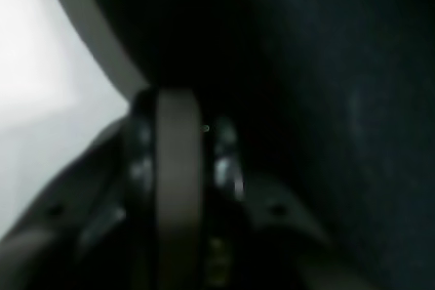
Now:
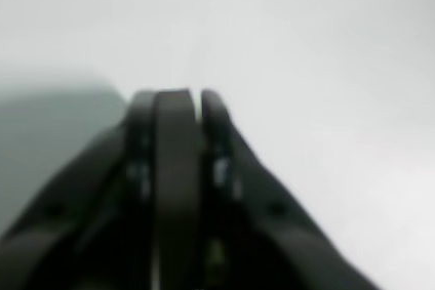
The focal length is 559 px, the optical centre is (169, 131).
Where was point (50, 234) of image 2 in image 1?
on the gripper
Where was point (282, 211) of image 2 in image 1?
on the gripper
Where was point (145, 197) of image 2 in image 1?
on the gripper
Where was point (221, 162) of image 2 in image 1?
on the gripper
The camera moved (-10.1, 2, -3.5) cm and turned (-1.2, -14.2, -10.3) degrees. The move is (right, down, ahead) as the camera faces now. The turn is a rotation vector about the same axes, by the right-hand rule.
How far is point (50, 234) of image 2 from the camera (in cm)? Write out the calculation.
Match in image 1: it moves with the camera, so can't triangulate
Estimated depth ≈ 7.8 cm
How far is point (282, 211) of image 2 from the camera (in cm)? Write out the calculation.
Match in image 1: it moves with the camera, so can't triangulate
Estimated depth ≈ 8.5 cm
